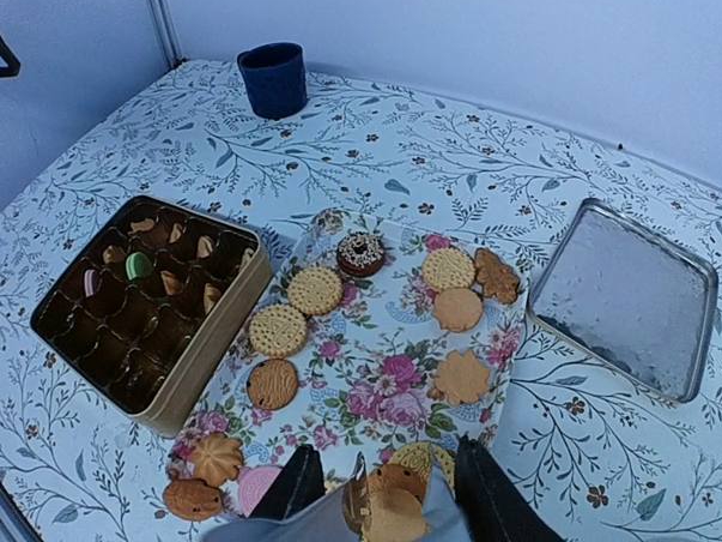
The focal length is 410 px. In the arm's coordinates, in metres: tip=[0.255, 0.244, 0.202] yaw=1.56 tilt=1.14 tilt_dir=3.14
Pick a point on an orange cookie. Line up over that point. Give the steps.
Orange cookie: at (393, 525)
Spot straight below the gripper: (397, 509)
Error right in the image ~ -0.002 m
Error up in the image ~ -0.011 m
Image right, in the arm's axes = (cos(yaw), sin(yaw)) = (cos(1.56), sin(1.56)) = (0.011, 1.000)
Image up, in the arm's axes = (-sin(yaw), cos(yaw)) = (-1.000, 0.011)
Move = error right * image right + error up * image up = -0.002 * (0.011, 1.000) + (-0.011) * (-1.000, 0.011) = (0.011, -0.002) m
Goal = tip + move = (0.255, 0.244) + (0.011, -0.002) = (0.266, 0.242) m
Distance to move = sqrt(0.011**2 + (-0.002)**2) = 0.011 m
Lined up already (within 0.02 m)? 0.011 < 0.02, so yes
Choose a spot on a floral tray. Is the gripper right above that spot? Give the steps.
Floral tray: at (395, 380)
Spot straight below the gripper: (397, 509)
Error right in the image ~ 0.002 m
Error up in the image ~ 0.099 m
Image right, in the arm's axes = (cos(yaw), sin(yaw)) = (cos(1.56), sin(1.56)) = (0.011, 1.000)
Image up, in the arm's axes = (-sin(yaw), cos(yaw)) = (-1.000, 0.011)
Move = error right * image right + error up * image up = 0.002 * (0.011, 1.000) + 0.099 * (-1.000, 0.011) = (-0.099, 0.003) m
Goal = tip + move = (0.255, 0.244) + (-0.099, 0.003) = (0.156, 0.247) m
Distance to move = sqrt((-0.099)**2 + 0.003**2) = 0.099 m
Lined up (within 0.02 m)? 0.099 >= 0.02, so no
